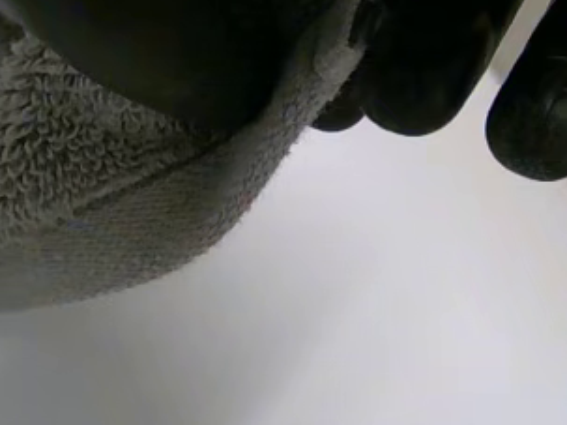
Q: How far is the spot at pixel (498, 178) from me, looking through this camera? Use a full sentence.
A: The z-distance from the camera to the spot at pixel (498, 178) is 603 mm.
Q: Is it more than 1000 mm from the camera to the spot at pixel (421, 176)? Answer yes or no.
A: No
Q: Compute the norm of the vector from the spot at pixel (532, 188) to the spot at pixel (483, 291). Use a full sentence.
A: The segment joining the spot at pixel (532, 188) and the spot at pixel (483, 291) has a length of 148 mm.
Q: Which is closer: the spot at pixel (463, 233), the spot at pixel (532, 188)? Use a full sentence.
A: Checking the spot at pixel (463, 233) against the spot at pixel (532, 188), the one with less depth is the spot at pixel (463, 233).
